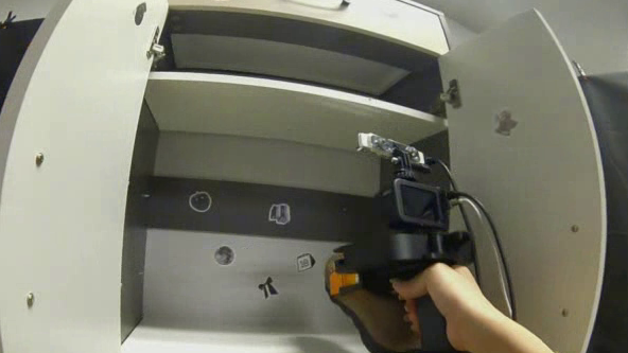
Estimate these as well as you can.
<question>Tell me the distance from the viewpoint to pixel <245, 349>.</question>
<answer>46.0 centimetres.</answer>
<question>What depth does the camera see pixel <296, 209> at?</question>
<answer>70.1 centimetres.</answer>
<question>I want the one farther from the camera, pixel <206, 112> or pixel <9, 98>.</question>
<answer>Pixel <206, 112>.</answer>
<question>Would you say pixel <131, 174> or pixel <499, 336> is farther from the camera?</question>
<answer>Pixel <131, 174>.</answer>
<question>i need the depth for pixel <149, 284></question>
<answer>57.9 centimetres.</answer>
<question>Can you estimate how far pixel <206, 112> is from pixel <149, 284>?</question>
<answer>39.5 centimetres.</answer>
